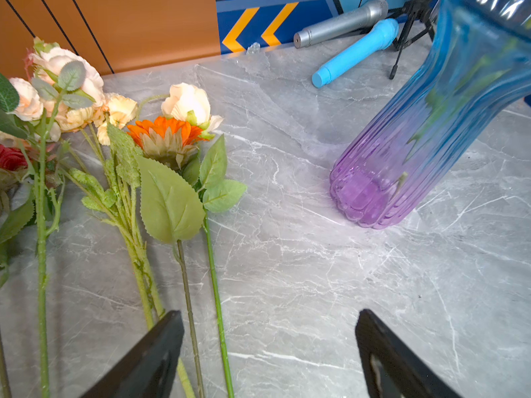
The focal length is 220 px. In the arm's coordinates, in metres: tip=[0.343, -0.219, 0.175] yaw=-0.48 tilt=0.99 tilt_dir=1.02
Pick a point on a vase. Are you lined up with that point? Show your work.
Vase: at (509, 47)
Spot straight below the gripper: (256, 326)
Error right in the image ≈ 0.115 m
Error up in the image ≈ 0.112 m
Image right, in the arm's axes = (cos(yaw), sin(yaw)) = (cos(-0.48), sin(-0.48)) = (0.887, -0.462)
Image up, in the arm's axes = (-sin(yaw), cos(yaw)) = (0.462, 0.887)
Move = error right · image right + error up · image up = 0.115 · (0.887, -0.462) + 0.112 · (0.462, 0.887) = (0.154, 0.046) m
New position = tip + move = (0.343, -0.219) + (0.154, 0.046) = (0.497, -0.173) m
Distance to move = √(0.154² + 0.046²) = 0.161 m
Lined up (within 0.02 m)? 0.161 ≥ 0.02, so no
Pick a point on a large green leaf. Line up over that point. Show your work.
Large green leaf: at (222, 195)
Spot straight below the gripper: (256, 326)
Error right in the image ≈ -0.045 m
Error up in the image ≈ 0.129 m
Image right, in the arm's axes = (cos(yaw), sin(yaw)) = (cos(-0.48), sin(-0.48)) = (0.887, -0.462)
Image up, in the arm's axes = (-sin(yaw), cos(yaw)) = (0.462, 0.887)
Move = error right · image right + error up · image up = -0.045 · (0.887, -0.462) + 0.129 · (0.462, 0.887) = (0.020, 0.135) m
New position = tip + move = (0.343, -0.219) + (0.020, 0.135) = (0.363, -0.084) m
Distance to move = √(0.020² + 0.135²) = 0.136 m
Lined up before moving (within 0.02 m)? 0.136 ≥ 0.02, so no
